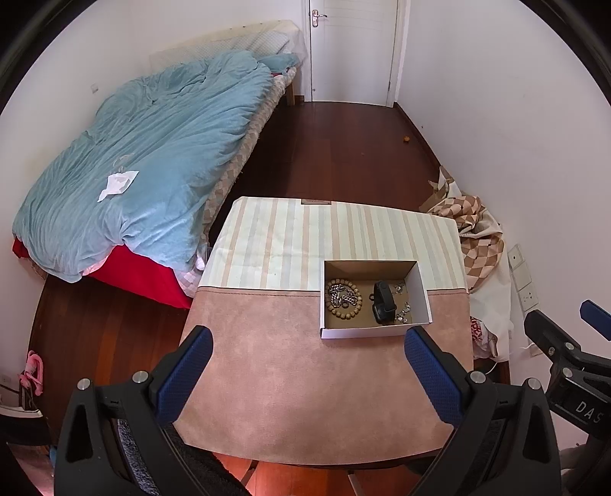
[INFO] the spot at (225, 332) depth from viewpoint: 40.2 cm.
[INFO] shallower of the spot at (360, 150) and the spot at (319, 425): The spot at (319, 425).
[INFO] depth of the spot at (293, 413): 32.6 cm.
[INFO] depth offset the spot at (408, 124) relative to the spot at (443, 102): 63.2 cm.
[INFO] the spot at (229, 87) camera depth: 87.0 cm.
[INFO] Euclidean distance the spot at (360, 150) to the spot at (225, 332): 151.0 cm.
